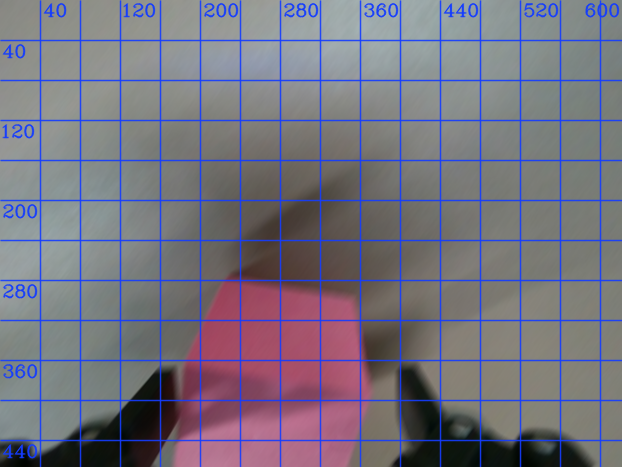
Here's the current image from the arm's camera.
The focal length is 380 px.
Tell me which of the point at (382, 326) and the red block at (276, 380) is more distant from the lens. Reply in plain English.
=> The point at (382, 326), by depth.
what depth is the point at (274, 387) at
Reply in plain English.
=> Roughly 0.115 metres.
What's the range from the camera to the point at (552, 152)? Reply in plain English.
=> I'd say 0.146 metres.
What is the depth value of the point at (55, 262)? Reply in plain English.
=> About 0.166 metres from the camera.
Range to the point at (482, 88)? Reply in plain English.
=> Roughly 0.138 metres from the viewpoint.
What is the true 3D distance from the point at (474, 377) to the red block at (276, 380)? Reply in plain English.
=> 0.120 metres or so.
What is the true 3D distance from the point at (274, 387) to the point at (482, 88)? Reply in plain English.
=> That's roughly 0.128 metres.
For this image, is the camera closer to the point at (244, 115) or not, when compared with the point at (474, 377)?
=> Yes.
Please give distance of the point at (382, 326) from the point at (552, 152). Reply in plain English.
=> Roughly 0.102 metres in a straight line.
